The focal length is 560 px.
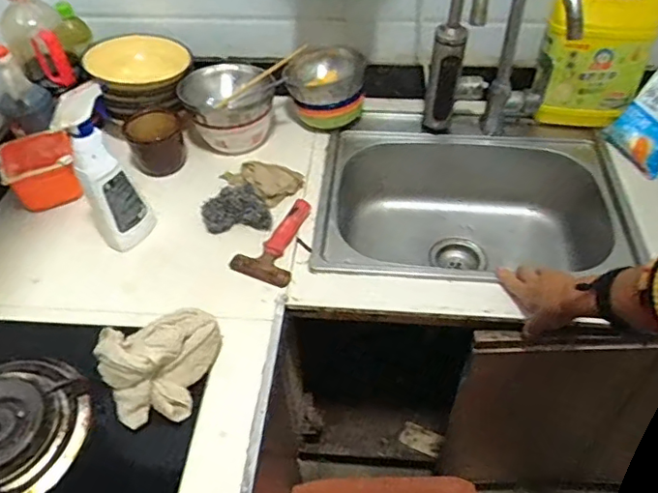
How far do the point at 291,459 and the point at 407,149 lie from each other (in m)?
0.730

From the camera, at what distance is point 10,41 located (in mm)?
970

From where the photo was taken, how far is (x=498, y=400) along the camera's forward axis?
4.601 ft

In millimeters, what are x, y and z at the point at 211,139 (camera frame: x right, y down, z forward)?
(-218, -198, 1042)

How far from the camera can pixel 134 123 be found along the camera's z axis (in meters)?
1.012

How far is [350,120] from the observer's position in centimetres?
111.0

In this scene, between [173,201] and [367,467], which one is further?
[367,467]

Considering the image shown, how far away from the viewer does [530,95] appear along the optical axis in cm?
103.7

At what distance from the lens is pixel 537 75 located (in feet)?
3.469

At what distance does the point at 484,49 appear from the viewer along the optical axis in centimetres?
108.5

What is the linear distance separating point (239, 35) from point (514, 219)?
0.671 metres

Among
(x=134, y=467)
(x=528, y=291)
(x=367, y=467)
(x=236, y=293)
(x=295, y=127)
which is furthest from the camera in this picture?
(x=367, y=467)

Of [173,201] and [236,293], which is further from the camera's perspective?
[173,201]

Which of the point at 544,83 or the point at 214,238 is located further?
the point at 544,83

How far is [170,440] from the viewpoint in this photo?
2.256 ft

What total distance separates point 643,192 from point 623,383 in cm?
53.4

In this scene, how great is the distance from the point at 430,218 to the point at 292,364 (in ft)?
1.399

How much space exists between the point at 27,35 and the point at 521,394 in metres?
1.302

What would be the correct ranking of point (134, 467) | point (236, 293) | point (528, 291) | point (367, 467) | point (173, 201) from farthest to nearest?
1. point (367, 467)
2. point (173, 201)
3. point (236, 293)
4. point (528, 291)
5. point (134, 467)

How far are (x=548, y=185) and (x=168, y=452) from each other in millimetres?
834

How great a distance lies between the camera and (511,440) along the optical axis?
139.6 cm

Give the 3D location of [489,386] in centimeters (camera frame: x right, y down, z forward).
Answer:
(40.0, 34.9, 140.3)

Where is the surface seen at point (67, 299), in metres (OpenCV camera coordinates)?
(-0.394, 0.079, 0.849)
